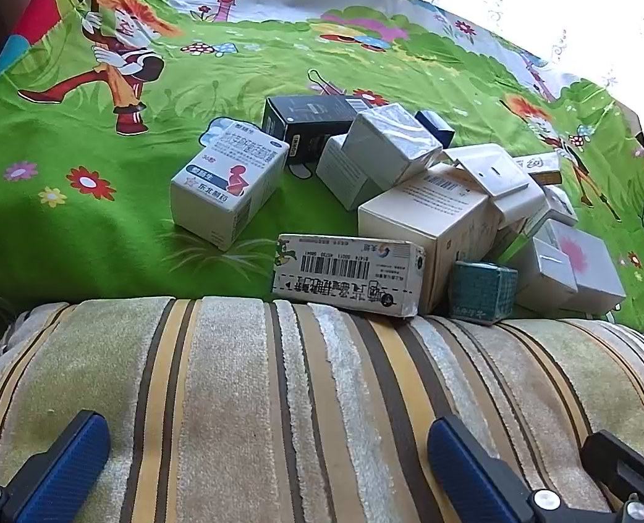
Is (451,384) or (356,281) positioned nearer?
(451,384)

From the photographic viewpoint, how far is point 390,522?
0.086m

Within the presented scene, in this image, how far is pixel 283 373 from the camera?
12.4cm

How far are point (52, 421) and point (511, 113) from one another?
0.615 metres

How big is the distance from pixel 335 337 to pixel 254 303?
4.1 centimetres

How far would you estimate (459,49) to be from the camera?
0.574m

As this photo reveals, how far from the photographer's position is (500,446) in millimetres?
114

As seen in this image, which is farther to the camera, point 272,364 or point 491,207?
point 491,207

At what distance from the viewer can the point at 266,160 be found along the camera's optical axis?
0.709 ft

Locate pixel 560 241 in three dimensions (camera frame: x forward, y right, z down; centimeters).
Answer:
(27.4, 20.0, -2.2)

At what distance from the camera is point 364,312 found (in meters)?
0.175

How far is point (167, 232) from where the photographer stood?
0.219 metres

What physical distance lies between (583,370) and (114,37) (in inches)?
18.98

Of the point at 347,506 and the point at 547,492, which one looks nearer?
the point at 547,492

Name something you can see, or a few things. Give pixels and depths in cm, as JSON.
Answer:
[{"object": "green cartoon-print cloth", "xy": [78, 222], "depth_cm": 18.8}, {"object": "barcode carton", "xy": [345, 275], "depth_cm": 17.8}, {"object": "striped plush cushion", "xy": [276, 465], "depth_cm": 9.5}, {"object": "white medicine box", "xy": [225, 183], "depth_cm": 20.0}]

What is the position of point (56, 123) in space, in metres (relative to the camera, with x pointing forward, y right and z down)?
(0.218, -0.188, -0.110)

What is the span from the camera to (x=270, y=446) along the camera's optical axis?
0.100m

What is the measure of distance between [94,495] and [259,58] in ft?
1.387
